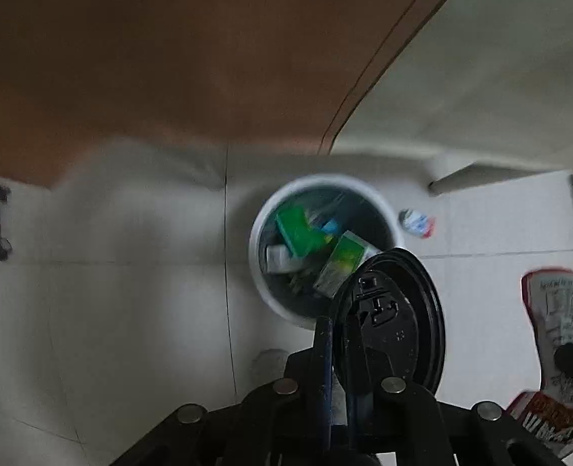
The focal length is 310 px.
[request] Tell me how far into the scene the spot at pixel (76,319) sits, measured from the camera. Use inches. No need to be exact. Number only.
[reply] 28
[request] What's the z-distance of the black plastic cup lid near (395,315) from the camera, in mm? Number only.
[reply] 137
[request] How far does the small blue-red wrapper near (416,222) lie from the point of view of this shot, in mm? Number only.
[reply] 788
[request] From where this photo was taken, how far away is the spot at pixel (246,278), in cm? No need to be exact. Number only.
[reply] 75
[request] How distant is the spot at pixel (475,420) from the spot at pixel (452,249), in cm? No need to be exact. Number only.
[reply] 86
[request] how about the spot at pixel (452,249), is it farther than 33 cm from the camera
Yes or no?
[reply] yes
